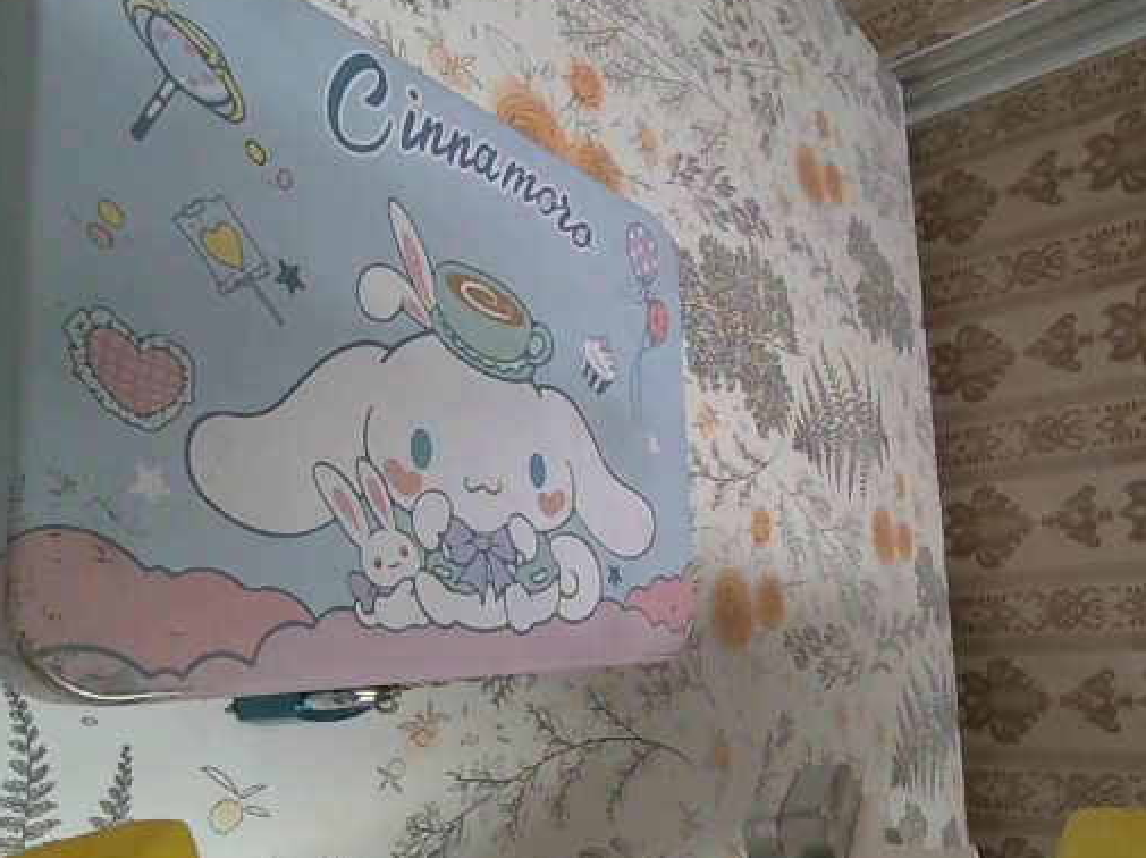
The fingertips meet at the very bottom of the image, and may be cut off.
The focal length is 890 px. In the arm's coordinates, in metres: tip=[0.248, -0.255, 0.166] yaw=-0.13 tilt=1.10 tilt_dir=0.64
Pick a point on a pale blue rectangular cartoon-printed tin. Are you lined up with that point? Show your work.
Pale blue rectangular cartoon-printed tin: at (284, 371)
Where the gripper would land, going straight down: (33, 797)
Gap right in the image ≈ 0.002 m
Gap up in the image ≈ 0.075 m
Image right, in the arm's axes = (cos(yaw), sin(yaw)) = (cos(-0.13), sin(-0.13)) = (0.992, -0.130)
Image up, in the arm's axes = (-sin(yaw), cos(yaw)) = (0.130, 0.992)
Move = gap right × image right + gap up × image up = 0.002 × (0.992, -0.130) + 0.075 × (0.130, 0.992) = (0.012, 0.074) m
New position = tip + move = (0.248, -0.255) + (0.012, 0.074) = (0.260, -0.181) m
Distance to move = √(0.012² + 0.074²) = 0.075 m
Lined up (within 0.02 m)? 0.075 ≥ 0.02, so no
